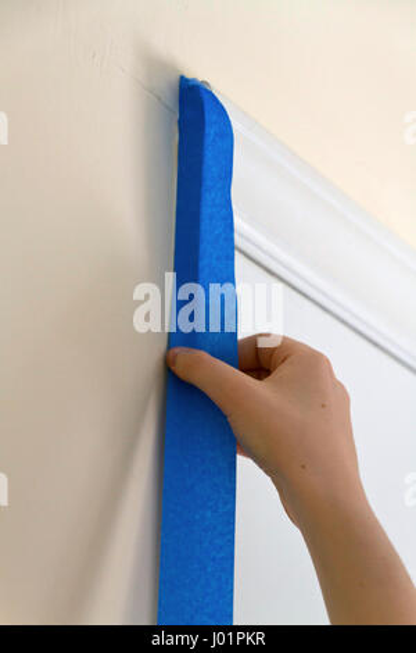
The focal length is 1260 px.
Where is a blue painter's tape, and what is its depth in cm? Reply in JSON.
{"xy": [187, 407], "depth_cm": 82.8}
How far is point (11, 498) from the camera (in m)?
0.74
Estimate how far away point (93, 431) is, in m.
0.79
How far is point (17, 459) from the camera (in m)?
0.75
